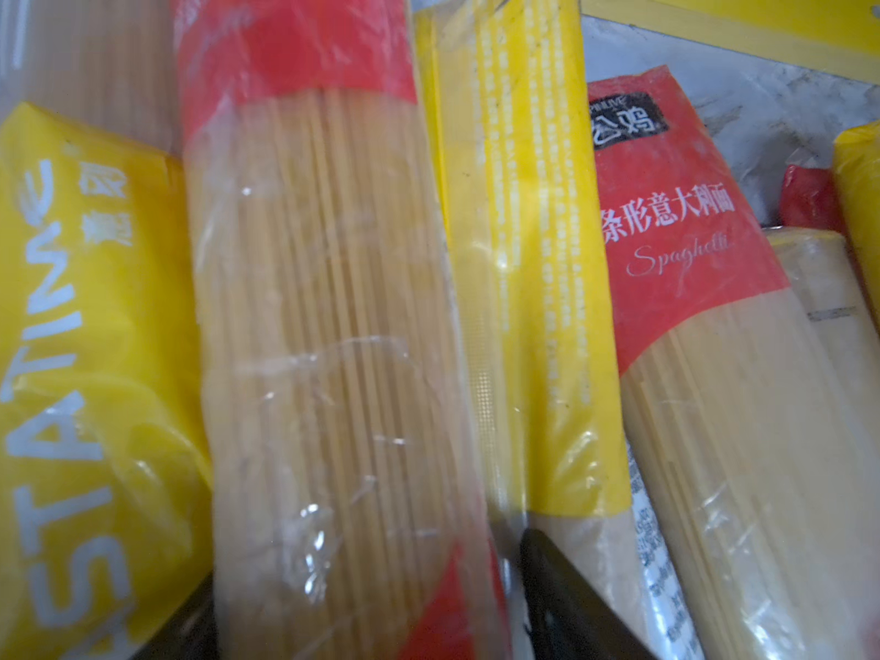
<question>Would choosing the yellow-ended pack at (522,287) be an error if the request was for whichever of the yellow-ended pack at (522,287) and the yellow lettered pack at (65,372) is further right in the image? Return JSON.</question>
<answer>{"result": "no"}</answer>
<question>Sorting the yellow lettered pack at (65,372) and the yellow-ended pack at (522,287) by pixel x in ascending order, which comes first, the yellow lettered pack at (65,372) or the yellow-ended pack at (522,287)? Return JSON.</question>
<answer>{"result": "the yellow lettered pack"}</answer>
